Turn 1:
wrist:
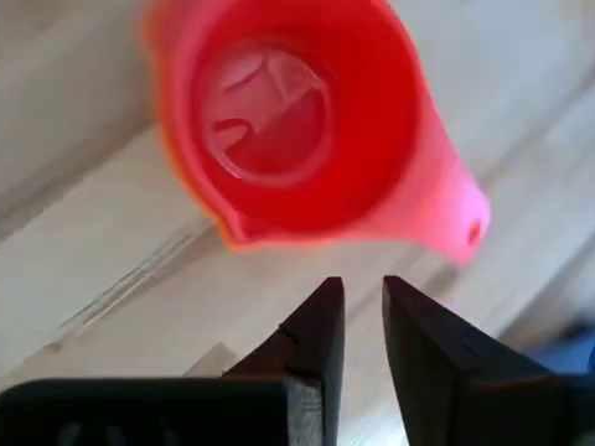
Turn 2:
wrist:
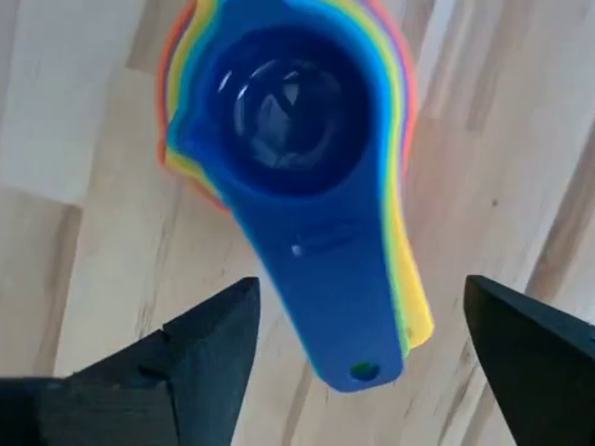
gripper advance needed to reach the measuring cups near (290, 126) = 27 millimeters
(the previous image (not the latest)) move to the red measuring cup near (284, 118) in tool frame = 29 millimeters left, then 38 millimeters up, then 74 millimeters forward
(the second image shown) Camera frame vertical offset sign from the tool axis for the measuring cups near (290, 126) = up
